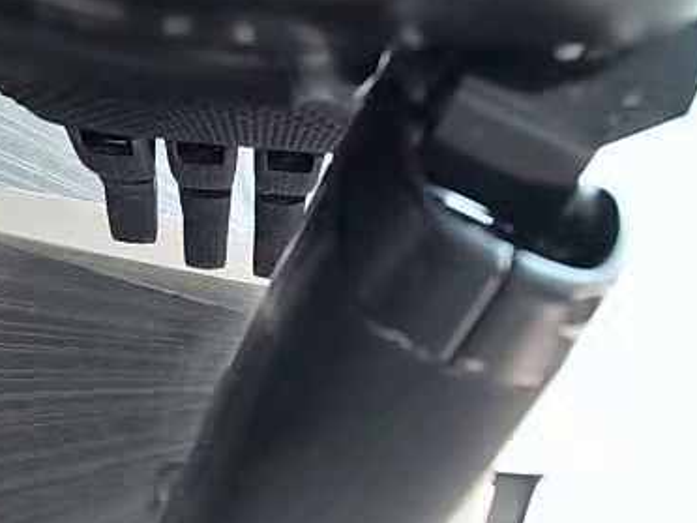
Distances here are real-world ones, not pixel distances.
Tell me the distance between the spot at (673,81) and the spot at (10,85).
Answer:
~0.067 m
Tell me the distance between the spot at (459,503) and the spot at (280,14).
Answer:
~0.053 m
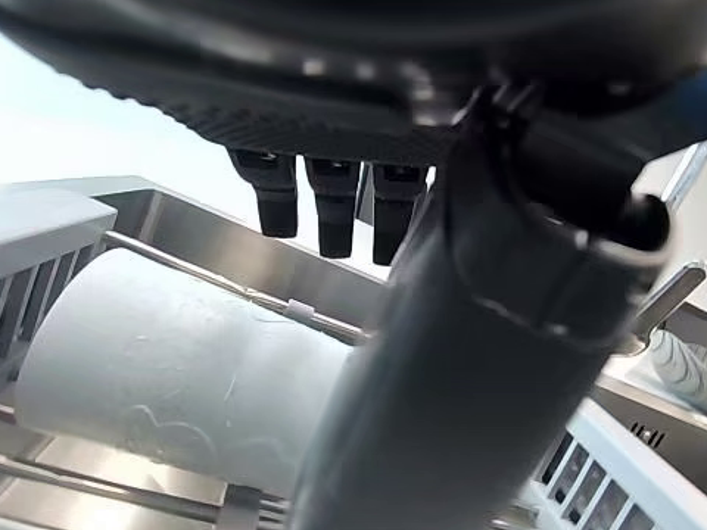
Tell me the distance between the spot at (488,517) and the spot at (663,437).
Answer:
~0.536 m
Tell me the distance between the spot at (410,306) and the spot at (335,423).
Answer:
~0.030 m
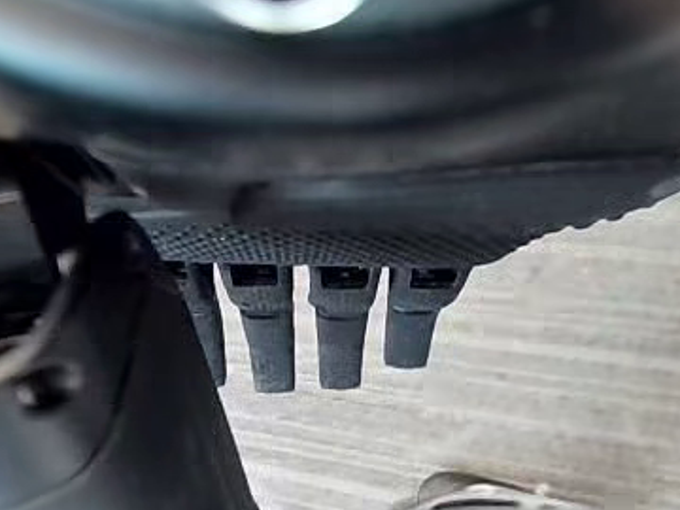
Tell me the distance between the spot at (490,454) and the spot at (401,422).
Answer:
~0.102 m
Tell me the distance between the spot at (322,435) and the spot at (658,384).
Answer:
~0.363 m
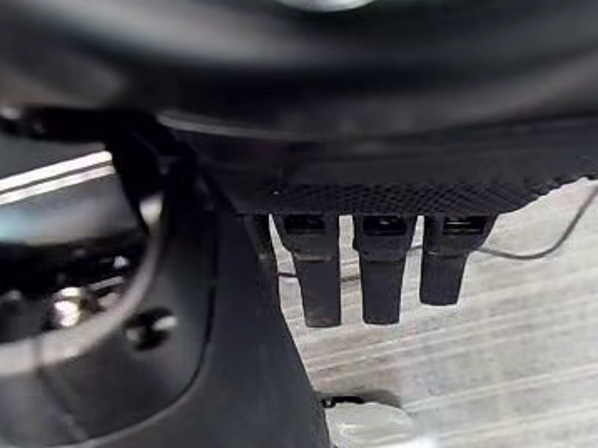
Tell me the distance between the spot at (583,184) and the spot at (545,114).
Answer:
~0.584 m
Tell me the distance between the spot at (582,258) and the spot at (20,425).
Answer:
~0.607 m
